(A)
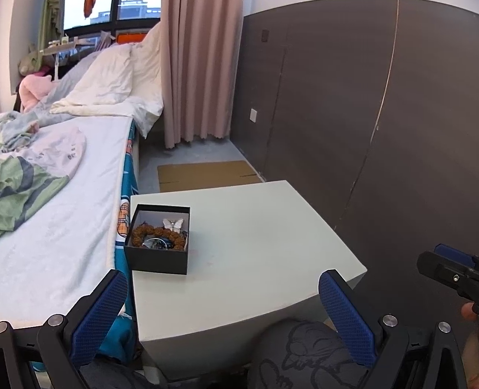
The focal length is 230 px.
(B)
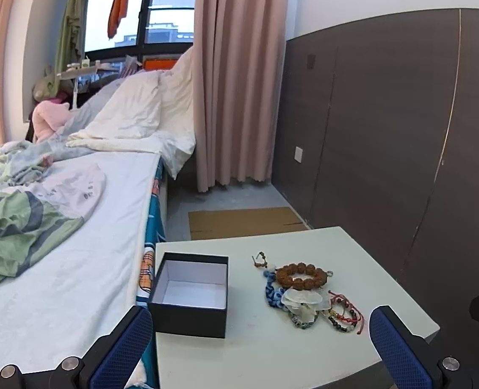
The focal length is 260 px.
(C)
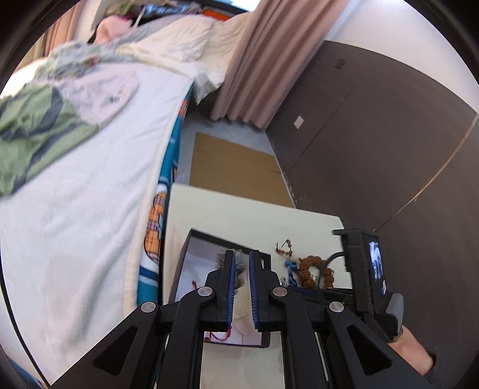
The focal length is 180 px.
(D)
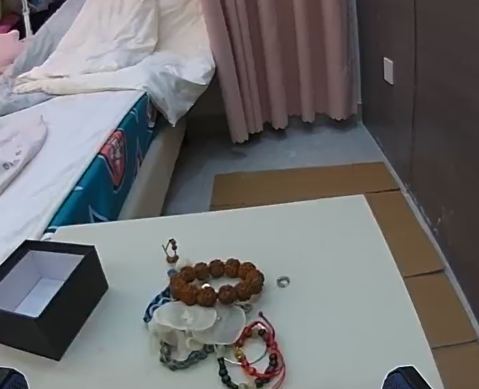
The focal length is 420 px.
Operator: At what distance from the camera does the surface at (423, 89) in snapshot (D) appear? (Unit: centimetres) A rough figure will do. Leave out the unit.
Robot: 117
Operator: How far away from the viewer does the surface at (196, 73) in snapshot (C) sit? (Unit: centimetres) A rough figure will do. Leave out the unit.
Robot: 78
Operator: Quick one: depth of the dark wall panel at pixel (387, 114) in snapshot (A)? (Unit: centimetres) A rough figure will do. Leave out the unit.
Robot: 65
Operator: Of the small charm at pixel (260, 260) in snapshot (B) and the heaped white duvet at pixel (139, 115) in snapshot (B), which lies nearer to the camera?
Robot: small charm
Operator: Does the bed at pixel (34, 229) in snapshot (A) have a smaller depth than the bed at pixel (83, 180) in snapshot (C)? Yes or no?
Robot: no
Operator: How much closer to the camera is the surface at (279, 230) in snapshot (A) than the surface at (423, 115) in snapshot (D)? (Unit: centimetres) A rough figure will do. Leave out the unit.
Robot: 70
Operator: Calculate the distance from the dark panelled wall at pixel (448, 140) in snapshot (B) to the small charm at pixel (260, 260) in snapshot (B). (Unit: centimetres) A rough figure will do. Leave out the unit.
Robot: 68
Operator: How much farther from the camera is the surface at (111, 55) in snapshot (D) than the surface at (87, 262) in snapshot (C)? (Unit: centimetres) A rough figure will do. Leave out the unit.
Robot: 130
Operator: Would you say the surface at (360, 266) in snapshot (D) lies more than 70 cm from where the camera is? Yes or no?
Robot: no
